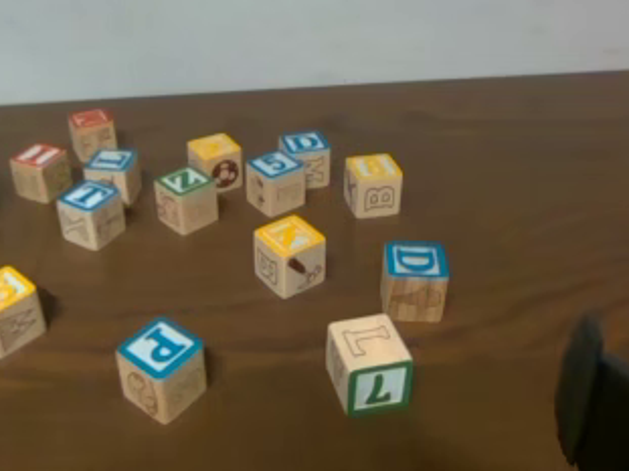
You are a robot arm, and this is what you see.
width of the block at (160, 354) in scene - 4.4 cm
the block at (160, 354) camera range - 29.5 cm
